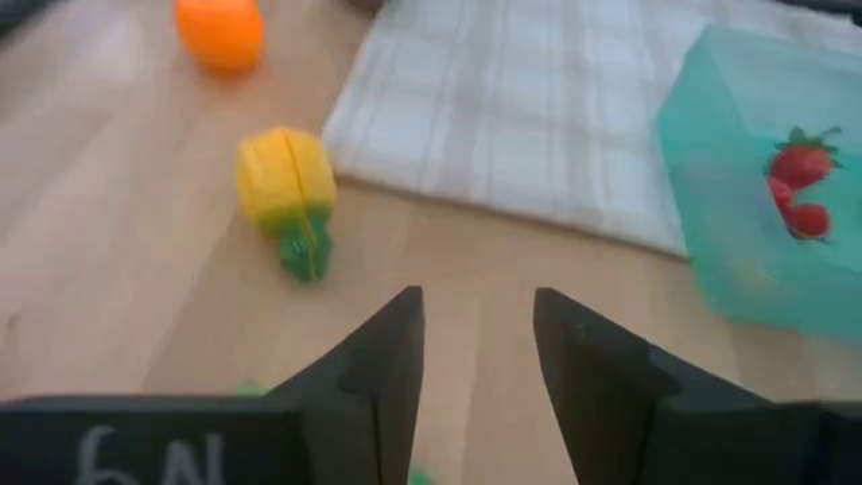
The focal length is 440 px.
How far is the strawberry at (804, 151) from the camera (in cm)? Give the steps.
Real span: about 3.7 cm
Opposite edges: (804, 132), (804, 186)
Span in pixels = 186 - 132 = 54 px
Distance from the camera = focal length * real span / span in pixels = 440 * 3.7 / 54 = 30.1 cm
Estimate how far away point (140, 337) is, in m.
0.20
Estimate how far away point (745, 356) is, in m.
0.24
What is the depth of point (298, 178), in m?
0.21
